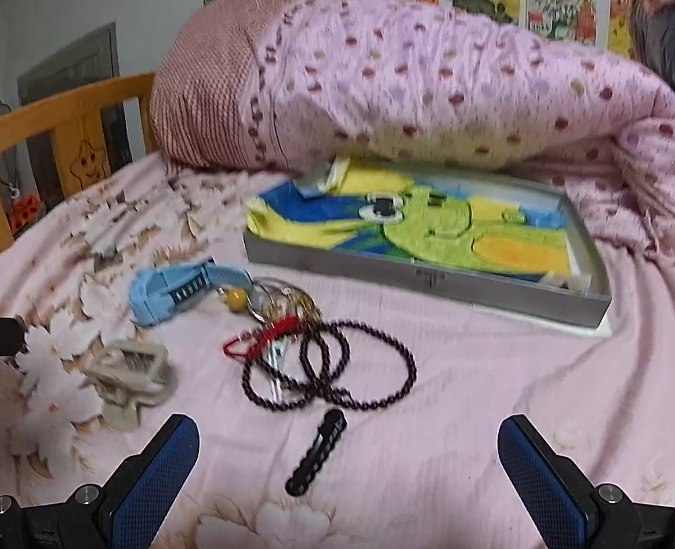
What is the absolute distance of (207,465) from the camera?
0.171 metres

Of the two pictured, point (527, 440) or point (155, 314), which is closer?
point (527, 440)

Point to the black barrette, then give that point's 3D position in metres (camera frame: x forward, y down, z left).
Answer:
(317, 451), at (0.182, 0.098, 0.012)

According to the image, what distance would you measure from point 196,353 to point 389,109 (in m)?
0.363

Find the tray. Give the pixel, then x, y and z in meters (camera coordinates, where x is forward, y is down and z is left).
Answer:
(425, 273), at (0.285, -0.001, -0.071)

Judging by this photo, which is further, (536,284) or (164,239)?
(164,239)

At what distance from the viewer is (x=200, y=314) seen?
28.2cm

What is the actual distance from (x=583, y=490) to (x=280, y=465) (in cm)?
15.8

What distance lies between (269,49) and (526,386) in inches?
22.05

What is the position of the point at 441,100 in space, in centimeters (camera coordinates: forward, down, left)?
(39.6, -22.1, -12.6)

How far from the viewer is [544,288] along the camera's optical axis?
25.0 centimetres

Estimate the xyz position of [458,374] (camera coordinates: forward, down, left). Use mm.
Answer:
(225, 67, -82)

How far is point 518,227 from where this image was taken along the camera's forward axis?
1.305 feet

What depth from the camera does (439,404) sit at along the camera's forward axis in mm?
205

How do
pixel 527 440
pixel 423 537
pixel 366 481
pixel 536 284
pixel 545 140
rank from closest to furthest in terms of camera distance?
1. pixel 527 440
2. pixel 423 537
3. pixel 366 481
4. pixel 536 284
5. pixel 545 140

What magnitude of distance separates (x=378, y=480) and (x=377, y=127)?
1.342 ft

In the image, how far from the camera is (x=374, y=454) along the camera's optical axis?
0.590 feet

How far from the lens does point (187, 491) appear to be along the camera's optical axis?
0.510ft

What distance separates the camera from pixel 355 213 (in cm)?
43.3
